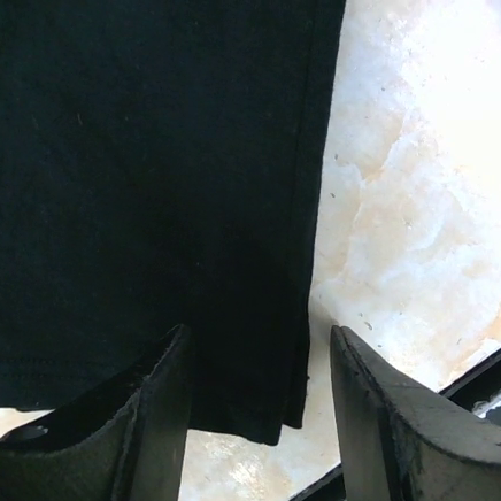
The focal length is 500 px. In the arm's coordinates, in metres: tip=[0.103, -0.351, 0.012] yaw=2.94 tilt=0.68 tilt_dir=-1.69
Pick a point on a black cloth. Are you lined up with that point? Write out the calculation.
Black cloth: at (44, 155)
Spot straight below the gripper: (261, 338)
Offset right in the picture: about -0.063 m
Offset up in the picture: about 0.054 m
Picture right, in the arm's axes = (cos(yaw), sin(yaw)) = (cos(2.94), sin(2.94)) = (-0.980, 0.200)
Picture up, in the arm's axes = (-sin(yaw), cos(yaw)) = (-0.200, -0.980)
Move = offset right * picture right + offset up * picture up = -0.063 * (-0.980, 0.200) + 0.054 * (-0.200, -0.980) = (0.051, -0.066) m
Goal = tip + move = (0.103, -0.351) + (0.051, -0.066) = (0.154, -0.417) m
Length of the move = sqrt(0.051^2 + (-0.066)^2) = 0.083 m
Lined up (within 0.02 m)? 0.083 >= 0.02, so no
